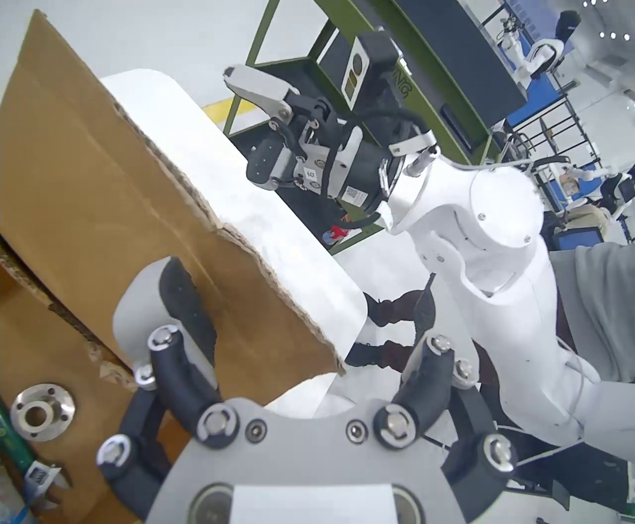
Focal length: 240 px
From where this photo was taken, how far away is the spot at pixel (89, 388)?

9.5 inches.

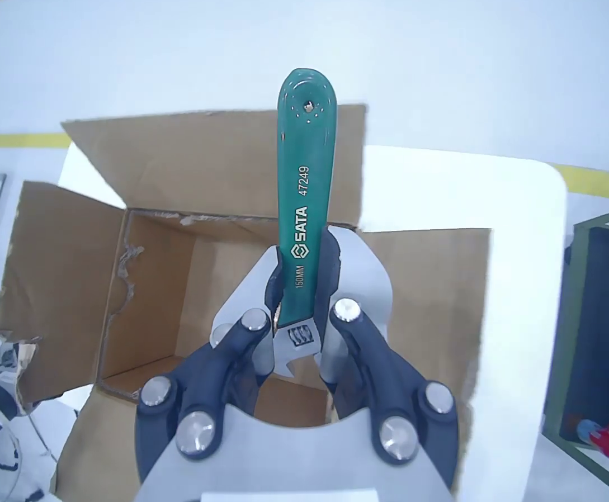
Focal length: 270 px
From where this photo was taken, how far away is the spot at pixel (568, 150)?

36.7 inches.

